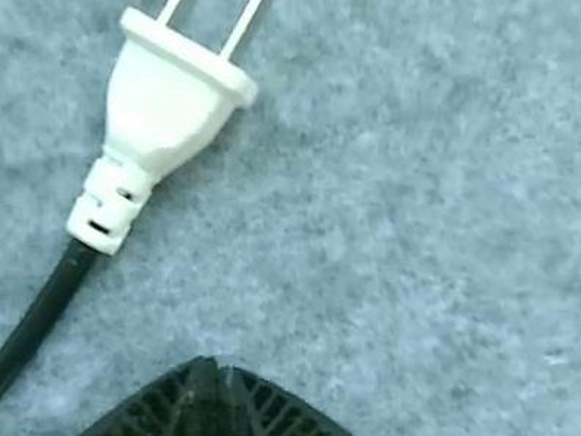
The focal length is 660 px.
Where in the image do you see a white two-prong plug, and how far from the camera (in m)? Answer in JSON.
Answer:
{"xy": [167, 117], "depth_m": 0.111}

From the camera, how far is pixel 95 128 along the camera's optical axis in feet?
0.399

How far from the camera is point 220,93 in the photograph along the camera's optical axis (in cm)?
11.1

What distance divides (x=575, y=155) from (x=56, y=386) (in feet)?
0.342

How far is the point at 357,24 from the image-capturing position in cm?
12.7

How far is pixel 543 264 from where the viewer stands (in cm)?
12.4

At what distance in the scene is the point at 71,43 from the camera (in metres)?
0.122

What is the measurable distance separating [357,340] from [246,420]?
2.8 centimetres

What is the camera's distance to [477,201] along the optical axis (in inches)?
4.91

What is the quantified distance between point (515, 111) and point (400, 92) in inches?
0.86

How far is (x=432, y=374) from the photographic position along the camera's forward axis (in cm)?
12.1

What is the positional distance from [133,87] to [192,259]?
0.032m

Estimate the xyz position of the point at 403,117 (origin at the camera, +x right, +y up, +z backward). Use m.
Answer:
(0.021, 0.019, -0.126)

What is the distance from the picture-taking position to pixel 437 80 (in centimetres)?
12.7

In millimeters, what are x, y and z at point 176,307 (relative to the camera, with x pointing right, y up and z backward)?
(-21, -16, -120)
